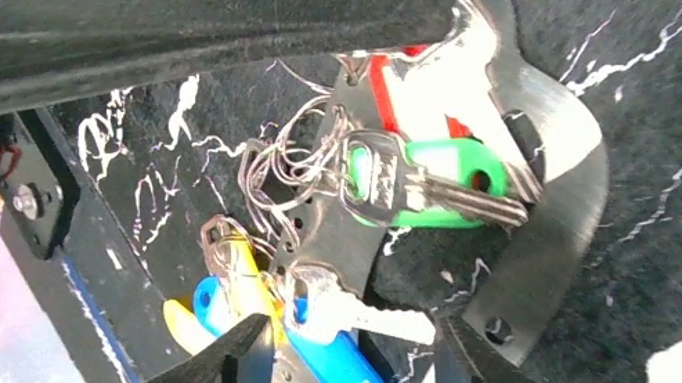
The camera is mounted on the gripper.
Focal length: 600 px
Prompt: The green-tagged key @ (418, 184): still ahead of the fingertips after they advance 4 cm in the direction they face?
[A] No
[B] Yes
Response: A

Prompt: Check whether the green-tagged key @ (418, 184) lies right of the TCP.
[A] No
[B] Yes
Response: B

